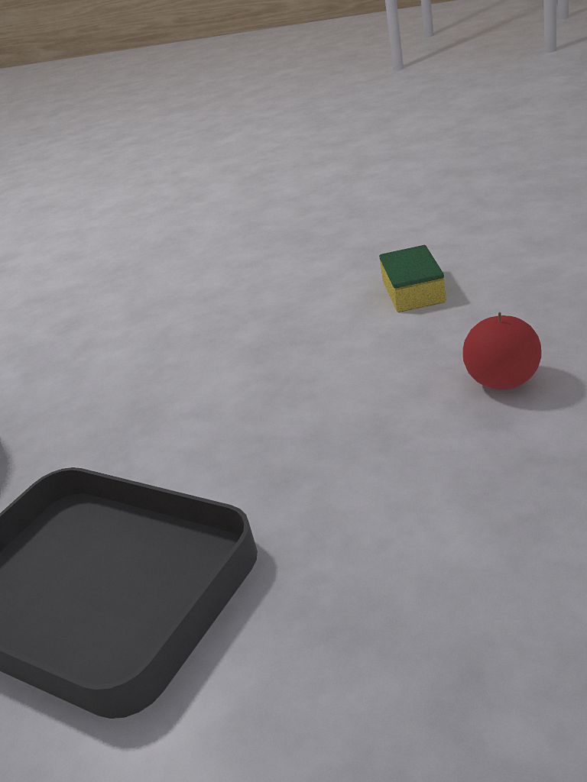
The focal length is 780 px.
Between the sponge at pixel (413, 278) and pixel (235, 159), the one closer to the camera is the sponge at pixel (413, 278).
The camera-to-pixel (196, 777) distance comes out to 19.7 inches.
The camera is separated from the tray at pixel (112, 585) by 25.7 inches.
